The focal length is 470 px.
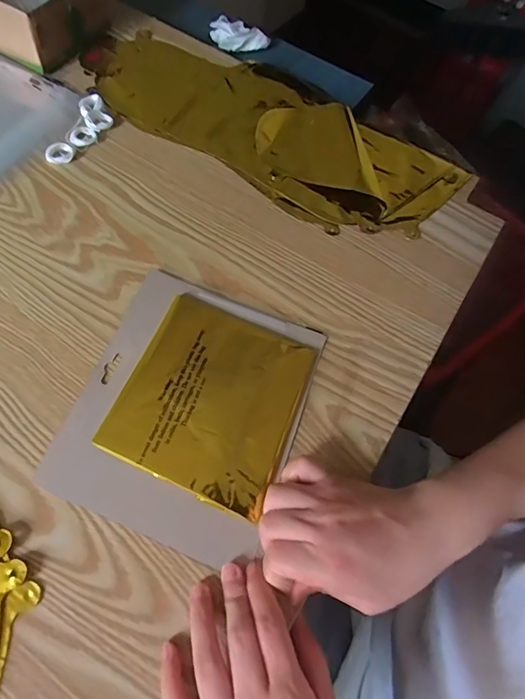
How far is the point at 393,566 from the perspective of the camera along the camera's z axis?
29.9 centimetres

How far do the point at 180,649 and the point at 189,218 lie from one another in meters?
0.340

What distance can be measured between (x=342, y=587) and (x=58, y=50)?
1.942 feet

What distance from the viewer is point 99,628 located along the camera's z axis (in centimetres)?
30.7

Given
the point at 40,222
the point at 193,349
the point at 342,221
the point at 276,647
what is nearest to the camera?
the point at 276,647

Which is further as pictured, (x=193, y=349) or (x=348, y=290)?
(x=348, y=290)

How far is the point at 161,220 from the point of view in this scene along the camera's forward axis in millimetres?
436

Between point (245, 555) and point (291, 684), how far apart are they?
0.245 ft

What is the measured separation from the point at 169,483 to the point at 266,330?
143mm

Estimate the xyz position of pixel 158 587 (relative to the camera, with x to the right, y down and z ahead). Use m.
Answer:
(-0.069, 0.154, 0.320)

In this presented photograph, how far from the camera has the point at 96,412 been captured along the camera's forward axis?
35.5cm

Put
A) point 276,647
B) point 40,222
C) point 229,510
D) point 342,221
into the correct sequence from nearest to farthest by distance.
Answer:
1. point 276,647
2. point 229,510
3. point 40,222
4. point 342,221

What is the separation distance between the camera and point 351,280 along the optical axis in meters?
0.436

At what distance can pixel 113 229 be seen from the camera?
42.4cm

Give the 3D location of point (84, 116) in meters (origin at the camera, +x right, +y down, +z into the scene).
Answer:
(-0.192, -0.253, 0.469)

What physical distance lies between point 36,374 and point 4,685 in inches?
7.69

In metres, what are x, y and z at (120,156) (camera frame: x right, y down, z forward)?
(-0.148, -0.203, 0.461)

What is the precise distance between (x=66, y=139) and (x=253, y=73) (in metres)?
0.248

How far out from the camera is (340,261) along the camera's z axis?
443 mm

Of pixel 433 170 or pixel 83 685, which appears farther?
pixel 433 170

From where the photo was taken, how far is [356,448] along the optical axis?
1.225ft

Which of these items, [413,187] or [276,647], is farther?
[413,187]

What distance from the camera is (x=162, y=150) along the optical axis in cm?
47.1
